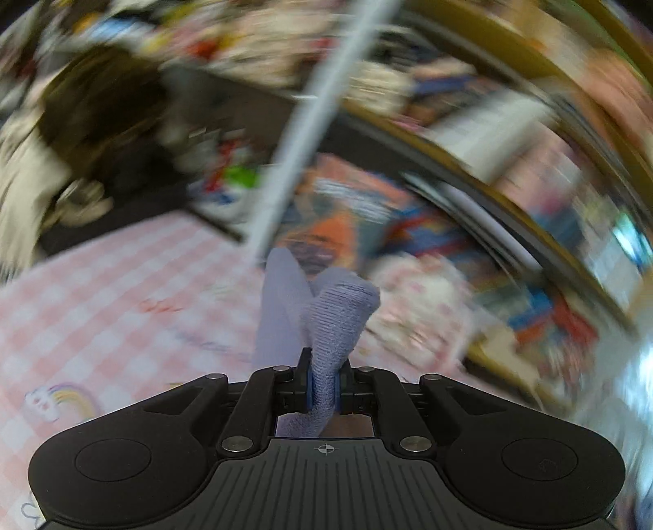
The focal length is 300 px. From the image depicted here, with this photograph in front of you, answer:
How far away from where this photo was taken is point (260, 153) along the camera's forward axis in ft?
2.34

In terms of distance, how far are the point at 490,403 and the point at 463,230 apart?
55.0cm

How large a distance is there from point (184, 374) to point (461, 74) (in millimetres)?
630

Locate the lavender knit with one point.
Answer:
[331,326]

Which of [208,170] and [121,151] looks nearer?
[121,151]

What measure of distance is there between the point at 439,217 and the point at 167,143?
0.58m

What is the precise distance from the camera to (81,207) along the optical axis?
1.122 ft

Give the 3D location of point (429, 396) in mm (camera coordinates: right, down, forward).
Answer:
(32, 36, 86)

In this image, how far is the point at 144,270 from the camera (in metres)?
0.38

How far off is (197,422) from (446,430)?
2.54 inches

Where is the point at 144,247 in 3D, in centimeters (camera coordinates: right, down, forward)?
(-28.7, -5.4, 41.8)

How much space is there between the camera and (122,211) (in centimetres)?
40.6

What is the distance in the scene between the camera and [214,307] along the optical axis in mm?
396

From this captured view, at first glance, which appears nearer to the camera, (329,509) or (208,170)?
(329,509)

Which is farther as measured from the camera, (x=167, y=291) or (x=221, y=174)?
(x=221, y=174)

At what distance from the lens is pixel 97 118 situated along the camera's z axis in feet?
1.10

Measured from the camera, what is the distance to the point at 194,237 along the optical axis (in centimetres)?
50.9

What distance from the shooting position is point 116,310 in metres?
0.30
